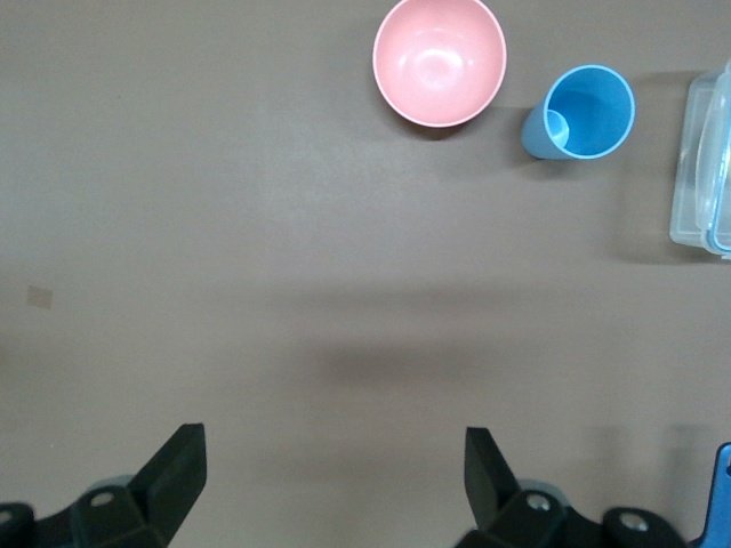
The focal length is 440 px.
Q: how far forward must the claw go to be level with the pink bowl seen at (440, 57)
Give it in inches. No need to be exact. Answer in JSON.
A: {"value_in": 14}
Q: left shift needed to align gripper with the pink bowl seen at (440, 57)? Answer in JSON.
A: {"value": false}
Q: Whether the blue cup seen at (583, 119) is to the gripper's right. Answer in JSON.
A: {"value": true}
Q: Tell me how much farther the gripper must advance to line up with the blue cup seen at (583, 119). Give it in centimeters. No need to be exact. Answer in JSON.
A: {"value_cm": 33}
